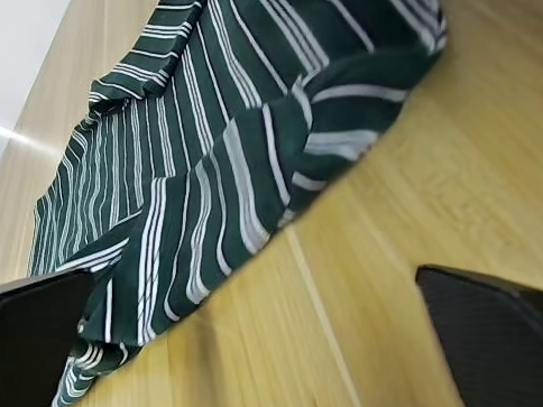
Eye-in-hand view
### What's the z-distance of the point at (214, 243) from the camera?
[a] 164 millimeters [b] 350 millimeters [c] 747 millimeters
a

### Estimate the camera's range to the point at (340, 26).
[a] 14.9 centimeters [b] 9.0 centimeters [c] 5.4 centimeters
a

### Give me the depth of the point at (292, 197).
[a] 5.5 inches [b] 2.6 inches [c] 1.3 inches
a

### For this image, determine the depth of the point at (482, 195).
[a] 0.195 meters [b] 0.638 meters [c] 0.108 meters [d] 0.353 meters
c

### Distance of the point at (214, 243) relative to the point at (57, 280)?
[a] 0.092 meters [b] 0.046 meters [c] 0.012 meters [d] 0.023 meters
a

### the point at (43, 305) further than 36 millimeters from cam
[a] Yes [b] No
a

